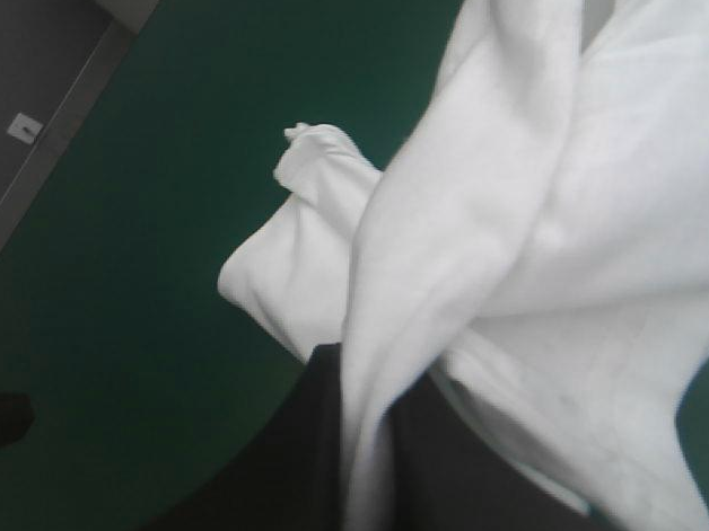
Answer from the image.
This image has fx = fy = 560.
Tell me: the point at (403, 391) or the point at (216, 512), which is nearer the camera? The point at (216, 512)
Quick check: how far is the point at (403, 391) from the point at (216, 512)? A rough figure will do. 4 cm
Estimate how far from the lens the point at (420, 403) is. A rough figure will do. 9 cm
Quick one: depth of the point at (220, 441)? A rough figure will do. 41 cm
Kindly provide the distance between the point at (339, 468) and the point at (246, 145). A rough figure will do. 45 cm
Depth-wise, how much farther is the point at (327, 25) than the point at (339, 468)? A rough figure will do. 43 cm
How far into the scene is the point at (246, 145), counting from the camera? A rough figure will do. 51 cm
